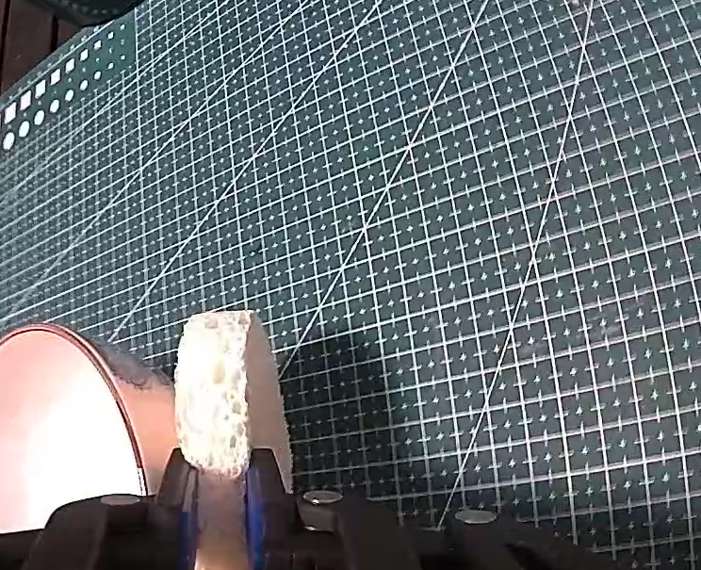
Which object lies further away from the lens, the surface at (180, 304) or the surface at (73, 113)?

surface at (73, 113)

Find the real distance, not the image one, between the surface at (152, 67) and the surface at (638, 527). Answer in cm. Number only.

25.4

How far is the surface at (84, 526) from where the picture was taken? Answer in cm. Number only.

8.1

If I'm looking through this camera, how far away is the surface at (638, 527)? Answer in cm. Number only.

15.2

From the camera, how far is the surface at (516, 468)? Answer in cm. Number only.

17.3

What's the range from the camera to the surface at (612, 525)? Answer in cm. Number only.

15.6

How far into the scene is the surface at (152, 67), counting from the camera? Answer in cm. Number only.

28.5

